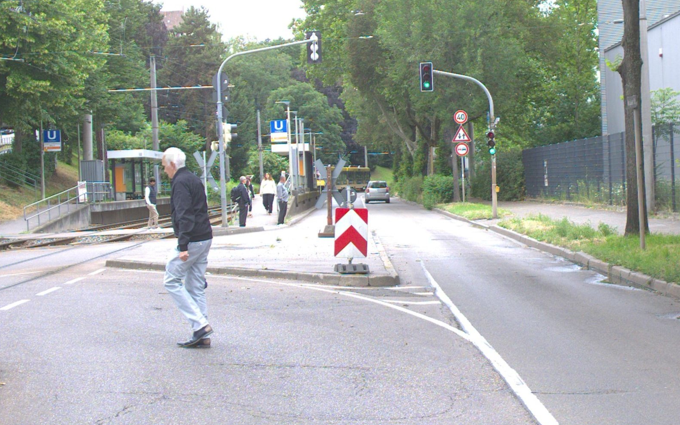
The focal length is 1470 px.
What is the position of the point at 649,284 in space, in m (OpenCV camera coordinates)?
(4.60, 1.07, 21.81)

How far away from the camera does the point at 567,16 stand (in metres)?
77.5

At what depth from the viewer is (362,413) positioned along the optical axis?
31.6ft

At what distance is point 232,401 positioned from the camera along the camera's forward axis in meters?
10.1

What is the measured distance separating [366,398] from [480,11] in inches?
2285

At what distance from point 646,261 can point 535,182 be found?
176 feet

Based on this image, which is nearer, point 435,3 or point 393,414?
point 393,414

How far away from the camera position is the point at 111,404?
9841 millimetres

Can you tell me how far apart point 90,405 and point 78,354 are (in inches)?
121

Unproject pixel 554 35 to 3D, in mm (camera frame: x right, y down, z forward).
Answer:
(10777, -8862, 73613)

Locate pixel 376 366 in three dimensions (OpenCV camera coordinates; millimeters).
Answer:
(304, 1256, 12077)

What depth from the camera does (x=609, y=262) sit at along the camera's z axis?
83.8ft

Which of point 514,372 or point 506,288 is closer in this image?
point 514,372

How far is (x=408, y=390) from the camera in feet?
35.3

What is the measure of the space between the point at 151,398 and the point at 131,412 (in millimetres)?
705

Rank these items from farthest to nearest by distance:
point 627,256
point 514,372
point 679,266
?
point 627,256 > point 679,266 > point 514,372

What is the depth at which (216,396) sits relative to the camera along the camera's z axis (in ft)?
33.9

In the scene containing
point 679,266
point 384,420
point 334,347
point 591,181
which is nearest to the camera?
point 384,420

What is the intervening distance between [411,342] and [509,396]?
3358mm

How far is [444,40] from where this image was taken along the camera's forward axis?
6972cm

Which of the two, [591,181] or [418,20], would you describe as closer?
[591,181]

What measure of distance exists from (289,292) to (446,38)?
160 feet

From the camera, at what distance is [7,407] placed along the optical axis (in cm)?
977
